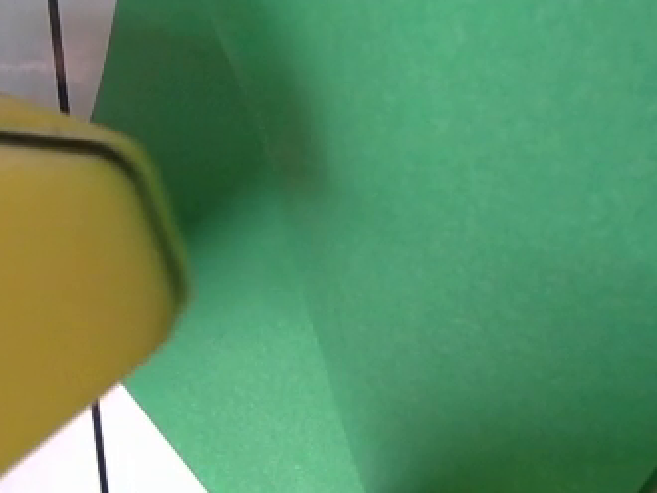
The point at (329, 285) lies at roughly nine centimetres from the camera.
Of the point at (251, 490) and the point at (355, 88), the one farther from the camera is the point at (251, 490).
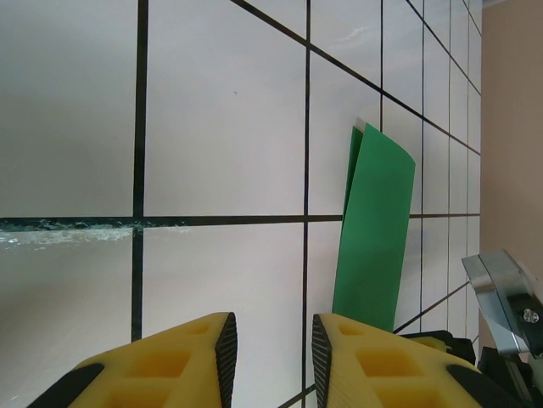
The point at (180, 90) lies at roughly thirteen centimetres from the camera.
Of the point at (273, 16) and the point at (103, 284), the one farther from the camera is the point at (273, 16).
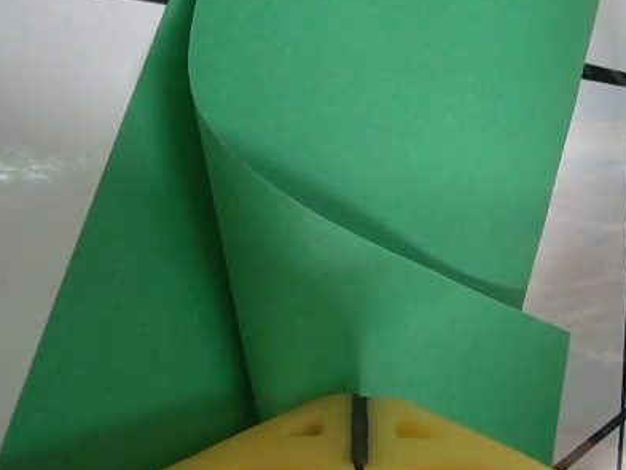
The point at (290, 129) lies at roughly nine centimetres from the camera.
